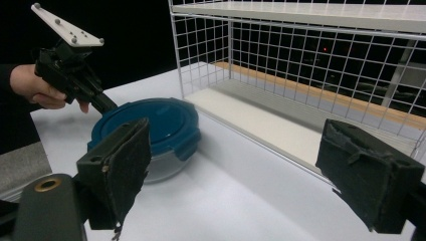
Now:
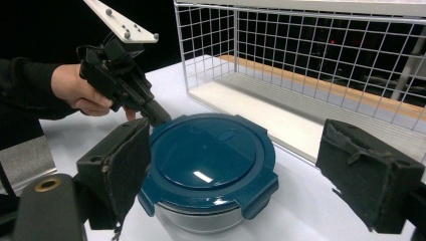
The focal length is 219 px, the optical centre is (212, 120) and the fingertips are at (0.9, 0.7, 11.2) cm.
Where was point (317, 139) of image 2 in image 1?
[309, 142]
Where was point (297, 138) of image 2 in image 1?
[289, 142]
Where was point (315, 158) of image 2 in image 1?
[308, 160]
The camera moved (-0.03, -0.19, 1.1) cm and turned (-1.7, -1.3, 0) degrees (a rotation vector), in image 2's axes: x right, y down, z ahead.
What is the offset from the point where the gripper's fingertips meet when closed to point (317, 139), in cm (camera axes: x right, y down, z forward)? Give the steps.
Same point in image 1: (309, 142)
Lens distortion: small
Corrected for the turn = (309, 142) rotated by (1.7, 1.3, 0) degrees = (315, 136)
Disparity in y = 136 − 139 = -3 px, too small to triangulate
Depth by eye ≈ 32.6 cm
Right of the camera ≈ 15.8 cm
Down from the camera ≈ 2.8 cm
From the fingertips = (right, down, depth) − fingertips = (15.8, 2.8, 32.6) − (0.9, 0.7, 11.2) = (14.9, 2.1, 21.4) cm
Between the fingers? no
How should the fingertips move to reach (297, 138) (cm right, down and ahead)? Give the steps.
Same point in image 1: (289, 142)
Lens distortion: small
Corrected for the turn = (289, 142) rotated by (1.7, 1.3, 0) degrees = (294, 136)
Disparity in x = 294 − 297 = -3 px, too small to triangulate
Depth by eye ≈ 33.0 cm
Right of the camera = (x − centre x) × depth ÷ focal length = (297 − 212) × 33.0 ÷ 219 = 12.8 cm
Down from the camera = (y − centre y) × depth ÷ focal length = (138 − 120) × 33.0 ÷ 219 = 2.7 cm
From the fingertips = (right, down, depth) − fingertips = (12.8, 2.7, 33.0) − (0.9, 0.7, 11.2) = (11.9, 2.0, 21.8) cm
Between the fingers? no
